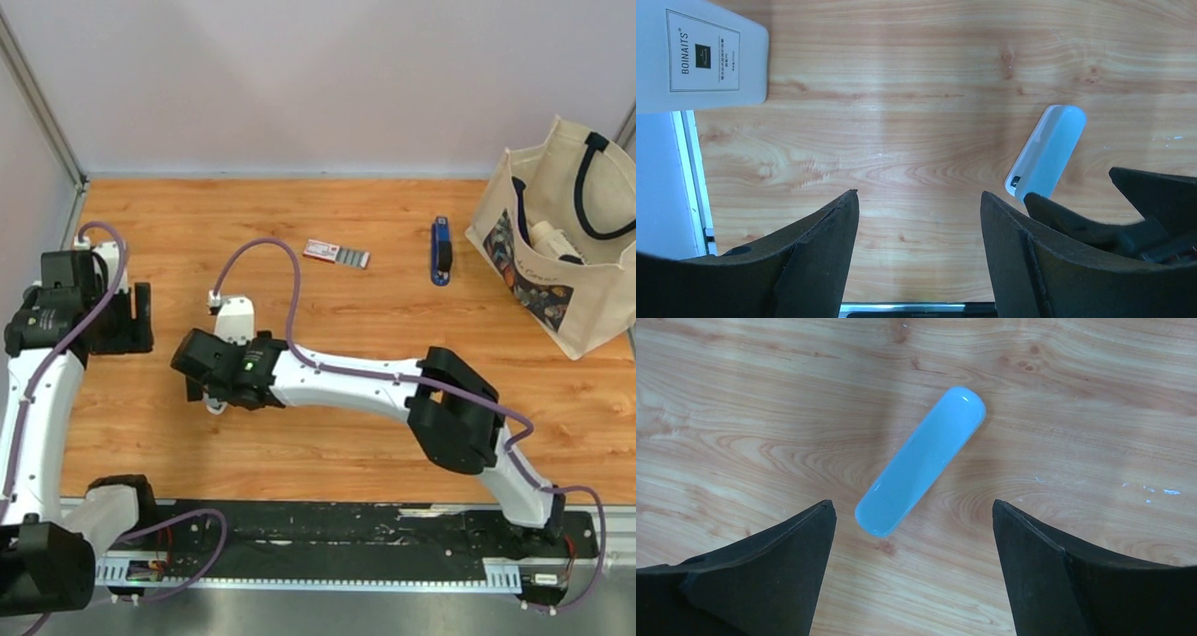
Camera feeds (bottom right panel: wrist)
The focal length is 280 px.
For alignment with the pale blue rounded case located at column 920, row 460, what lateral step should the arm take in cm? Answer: right by 1.0 cm
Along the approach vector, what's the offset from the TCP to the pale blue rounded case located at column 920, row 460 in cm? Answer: 3.1 cm
